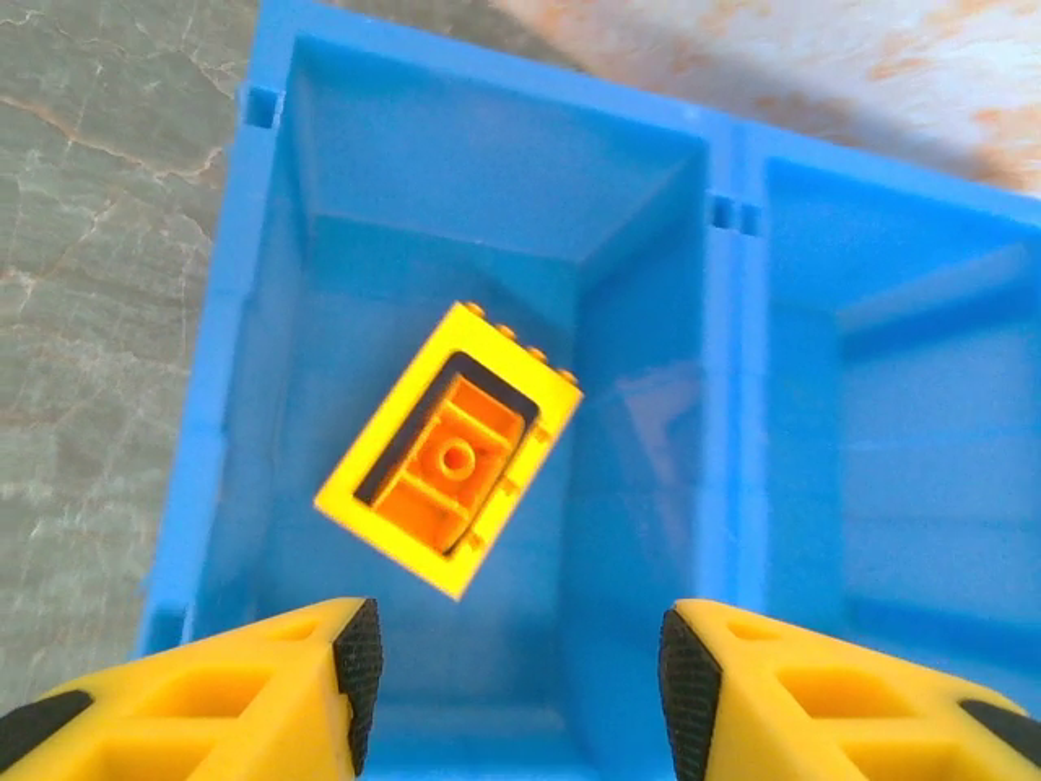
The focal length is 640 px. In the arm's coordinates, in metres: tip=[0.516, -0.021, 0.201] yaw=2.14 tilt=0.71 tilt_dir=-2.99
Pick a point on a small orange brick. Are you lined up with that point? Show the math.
Small orange brick: at (452, 464)
Going straight down, the gripper lands at: (393, 560)
Offset right in the image: about 0.021 m
Offset up in the image: about 0.035 m
Image right, in the arm's axes = (cos(yaw), sin(yaw)) = (cos(2.14), sin(2.14)) = (-0.539, 0.842)
Image up, in the arm's axes = (-sin(yaw), cos(yaw)) = (-0.842, -0.539)
Move = offset right * image right + offset up * image up = 0.021 * (-0.539, 0.842) + 0.035 * (-0.842, -0.539) = (-0.041, -0.001) m
New position = tip + move = (0.516, -0.021) + (-0.041, -0.001) = (0.475, -0.022) m
Distance to move = sqrt((-0.041)^2 + (-0.001)^2) = 0.041 m
Lined up (within 0.02 m)? 0.041 >= 0.02, so no
